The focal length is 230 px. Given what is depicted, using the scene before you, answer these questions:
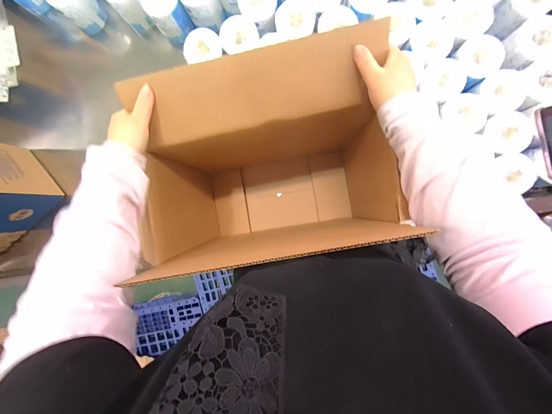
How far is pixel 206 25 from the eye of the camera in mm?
671

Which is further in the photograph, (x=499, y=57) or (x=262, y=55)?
(x=499, y=57)

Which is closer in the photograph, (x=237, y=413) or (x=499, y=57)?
(x=237, y=413)

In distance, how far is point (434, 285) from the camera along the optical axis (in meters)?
0.207

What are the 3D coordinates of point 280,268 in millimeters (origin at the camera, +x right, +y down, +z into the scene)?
(5, 68, 257)

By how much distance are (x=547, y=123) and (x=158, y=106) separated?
0.825m

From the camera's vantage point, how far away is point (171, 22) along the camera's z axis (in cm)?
64.0

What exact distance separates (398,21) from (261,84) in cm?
48.4

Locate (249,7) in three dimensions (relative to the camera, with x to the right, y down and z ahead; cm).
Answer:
(-7.1, -51.9, 60.5)

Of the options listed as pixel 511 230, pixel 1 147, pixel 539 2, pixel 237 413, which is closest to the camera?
pixel 237 413

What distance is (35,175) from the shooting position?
0.709m

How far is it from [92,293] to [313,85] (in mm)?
401

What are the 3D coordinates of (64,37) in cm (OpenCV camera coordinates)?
(-76.3, -61.2, 83.9)

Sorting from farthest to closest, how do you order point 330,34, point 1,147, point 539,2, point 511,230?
point 1,147, point 539,2, point 330,34, point 511,230

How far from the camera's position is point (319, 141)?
2.143ft

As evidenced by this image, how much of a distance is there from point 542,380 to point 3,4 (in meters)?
1.492

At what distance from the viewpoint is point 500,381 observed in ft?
0.439

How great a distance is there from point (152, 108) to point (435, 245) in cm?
44.5

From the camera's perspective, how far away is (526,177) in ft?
1.803

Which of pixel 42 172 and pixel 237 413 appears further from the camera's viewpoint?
pixel 42 172

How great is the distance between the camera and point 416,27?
1.847ft

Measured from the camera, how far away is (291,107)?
1.217ft

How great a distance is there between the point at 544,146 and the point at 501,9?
35.5cm
